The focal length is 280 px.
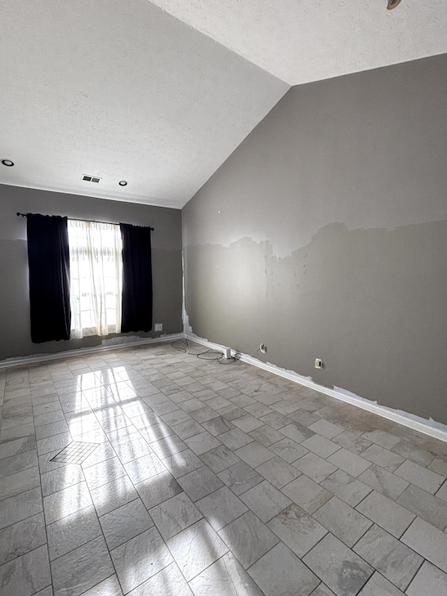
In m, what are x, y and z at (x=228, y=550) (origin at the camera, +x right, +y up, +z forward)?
(0.02, -1.19, 1.31)

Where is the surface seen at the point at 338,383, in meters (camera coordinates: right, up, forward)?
(1.16, -0.85, 2.79)

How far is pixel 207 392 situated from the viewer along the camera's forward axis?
9.98 feet

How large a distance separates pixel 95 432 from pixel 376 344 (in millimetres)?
2527

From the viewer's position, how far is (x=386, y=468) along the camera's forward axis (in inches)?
72.1

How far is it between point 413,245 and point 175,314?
413 cm

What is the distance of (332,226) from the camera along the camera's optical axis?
275cm

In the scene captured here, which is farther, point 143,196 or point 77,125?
point 143,196

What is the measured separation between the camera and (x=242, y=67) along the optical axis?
105 inches

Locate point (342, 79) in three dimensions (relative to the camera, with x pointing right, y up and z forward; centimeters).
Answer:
(111, 202, 257)

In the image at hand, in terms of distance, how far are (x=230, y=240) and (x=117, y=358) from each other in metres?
2.47

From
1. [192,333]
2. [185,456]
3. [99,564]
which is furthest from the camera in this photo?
[192,333]

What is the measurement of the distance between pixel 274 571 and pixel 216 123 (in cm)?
392

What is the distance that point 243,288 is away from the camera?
392 cm

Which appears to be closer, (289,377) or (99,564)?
(99,564)

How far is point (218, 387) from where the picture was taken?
10.3ft

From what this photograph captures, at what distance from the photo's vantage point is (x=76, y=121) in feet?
9.82

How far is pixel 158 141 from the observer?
3466mm

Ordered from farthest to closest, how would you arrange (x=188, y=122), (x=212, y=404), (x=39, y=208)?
(x=39, y=208)
(x=188, y=122)
(x=212, y=404)

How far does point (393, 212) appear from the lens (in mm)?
2300

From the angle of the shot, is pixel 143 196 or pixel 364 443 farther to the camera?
pixel 143 196

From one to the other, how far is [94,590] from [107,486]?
614mm

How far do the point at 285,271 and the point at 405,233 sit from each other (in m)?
1.28
